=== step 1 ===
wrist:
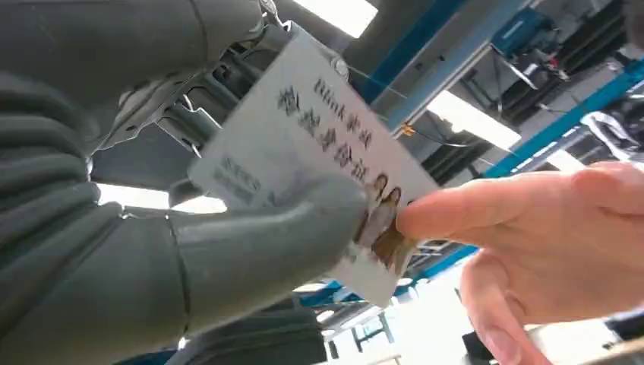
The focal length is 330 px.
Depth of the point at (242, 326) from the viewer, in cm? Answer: 49.3
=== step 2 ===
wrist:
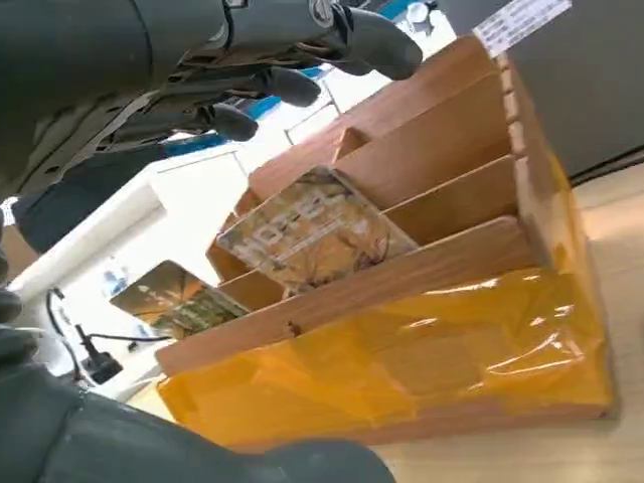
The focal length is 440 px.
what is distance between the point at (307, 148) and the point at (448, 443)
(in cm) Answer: 20.9
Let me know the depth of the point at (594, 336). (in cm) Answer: 12.7
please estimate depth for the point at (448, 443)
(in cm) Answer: 16.4
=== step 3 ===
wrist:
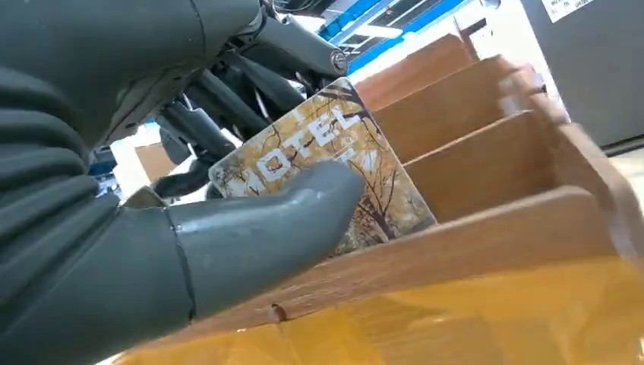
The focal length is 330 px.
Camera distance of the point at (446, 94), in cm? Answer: 17.8
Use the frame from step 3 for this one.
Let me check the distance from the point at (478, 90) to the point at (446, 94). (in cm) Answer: 1.6
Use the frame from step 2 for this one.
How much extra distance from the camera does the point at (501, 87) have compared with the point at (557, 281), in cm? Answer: 8.1
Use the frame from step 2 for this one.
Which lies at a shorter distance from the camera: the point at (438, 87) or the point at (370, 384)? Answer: point at (370, 384)
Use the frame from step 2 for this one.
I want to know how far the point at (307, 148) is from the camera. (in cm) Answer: 30.6
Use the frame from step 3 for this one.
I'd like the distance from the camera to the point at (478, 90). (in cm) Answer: 17.1
